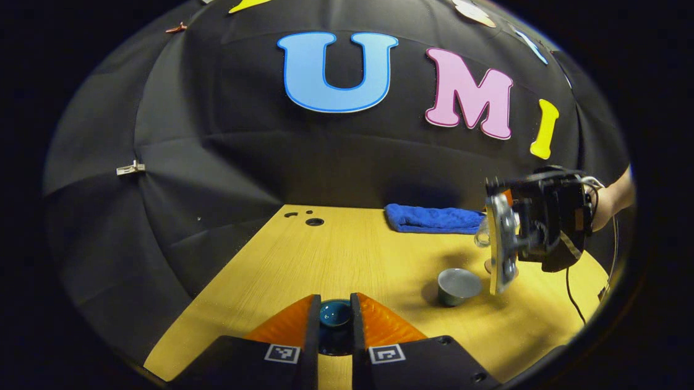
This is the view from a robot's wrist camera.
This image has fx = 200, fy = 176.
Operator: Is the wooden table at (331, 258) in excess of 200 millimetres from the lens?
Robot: Yes
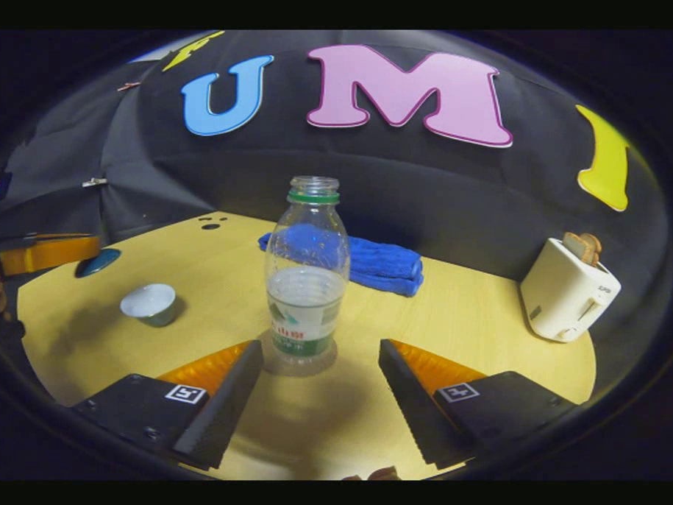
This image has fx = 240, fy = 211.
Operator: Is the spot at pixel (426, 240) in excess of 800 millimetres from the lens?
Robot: No
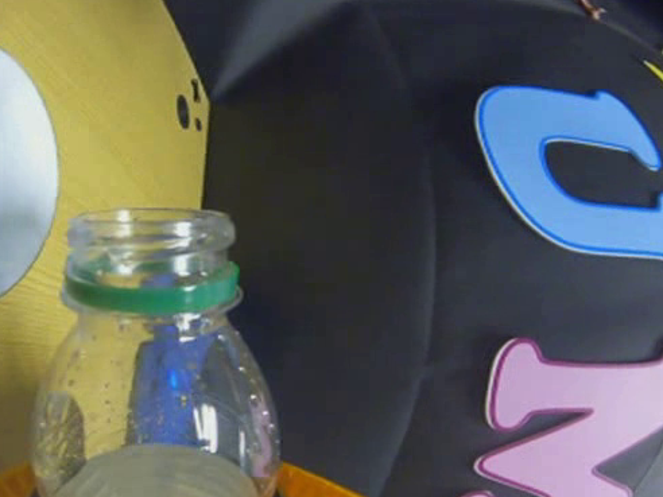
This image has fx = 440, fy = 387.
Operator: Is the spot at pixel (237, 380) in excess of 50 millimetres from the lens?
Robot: Yes
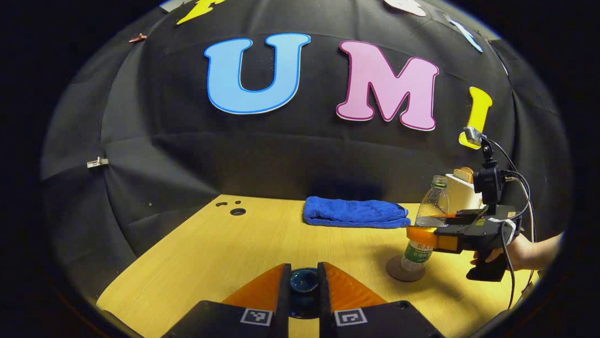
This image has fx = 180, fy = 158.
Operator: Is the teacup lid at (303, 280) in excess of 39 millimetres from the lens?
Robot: Yes
